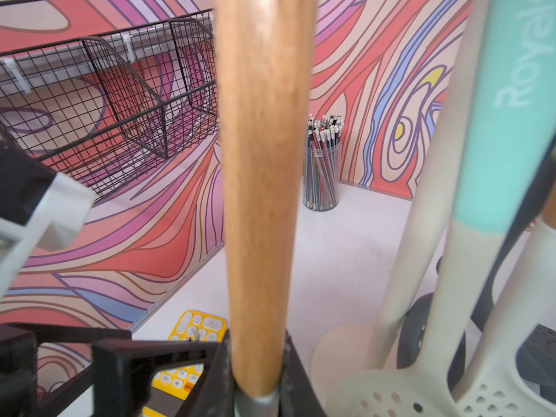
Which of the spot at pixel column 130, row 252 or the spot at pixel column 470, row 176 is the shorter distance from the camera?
spot at pixel column 470, row 176
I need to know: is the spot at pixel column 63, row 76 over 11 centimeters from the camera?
yes
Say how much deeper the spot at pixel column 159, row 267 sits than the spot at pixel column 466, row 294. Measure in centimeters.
36.3
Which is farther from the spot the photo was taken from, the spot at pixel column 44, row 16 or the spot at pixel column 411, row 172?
spot at pixel column 411, row 172
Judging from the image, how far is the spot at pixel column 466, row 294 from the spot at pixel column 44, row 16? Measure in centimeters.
43.7
